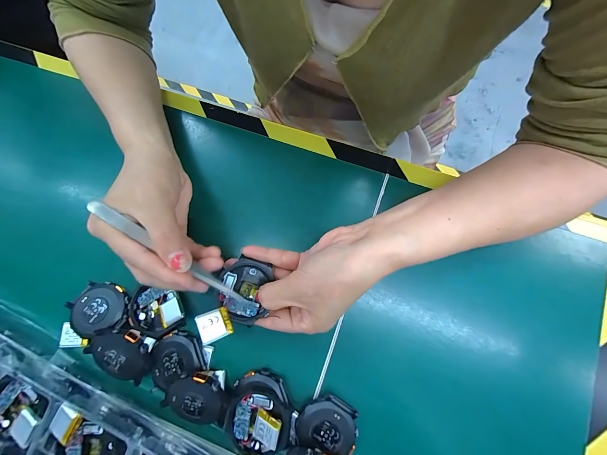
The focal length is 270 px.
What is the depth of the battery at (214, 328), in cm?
20.3
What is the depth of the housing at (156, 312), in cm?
24.6
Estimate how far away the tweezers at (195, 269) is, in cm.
20.1
